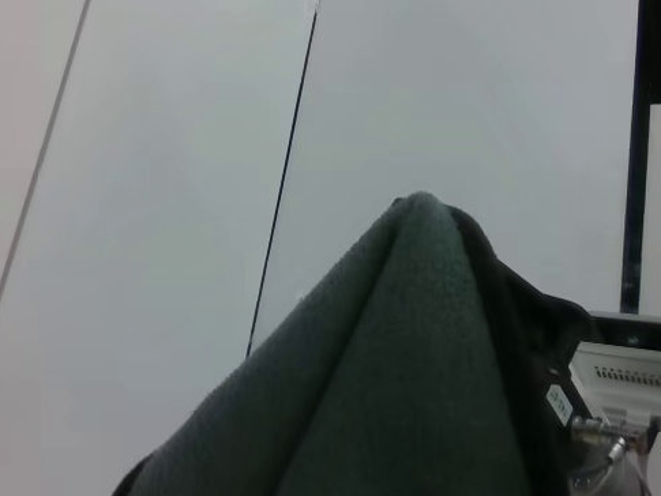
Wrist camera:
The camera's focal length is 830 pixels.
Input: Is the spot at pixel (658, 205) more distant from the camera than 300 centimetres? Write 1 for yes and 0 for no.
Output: 0
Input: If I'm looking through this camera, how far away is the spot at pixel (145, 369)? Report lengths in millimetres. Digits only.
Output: 752
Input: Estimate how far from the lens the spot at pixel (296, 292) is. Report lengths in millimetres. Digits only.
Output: 951
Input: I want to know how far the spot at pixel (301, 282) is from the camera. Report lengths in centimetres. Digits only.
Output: 95.4
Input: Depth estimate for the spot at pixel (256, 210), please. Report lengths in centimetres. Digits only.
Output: 93.5
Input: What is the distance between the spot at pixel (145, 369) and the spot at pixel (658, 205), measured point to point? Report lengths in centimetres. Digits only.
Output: 103.7
